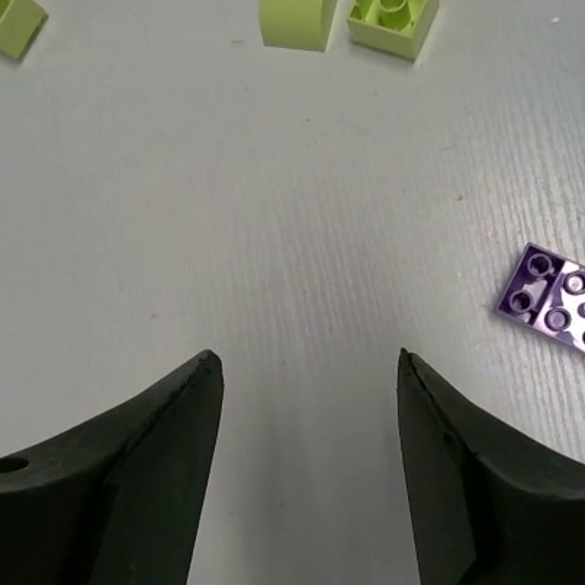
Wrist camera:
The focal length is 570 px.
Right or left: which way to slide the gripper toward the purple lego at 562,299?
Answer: right
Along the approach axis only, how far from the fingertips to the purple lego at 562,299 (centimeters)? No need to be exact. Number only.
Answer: 6
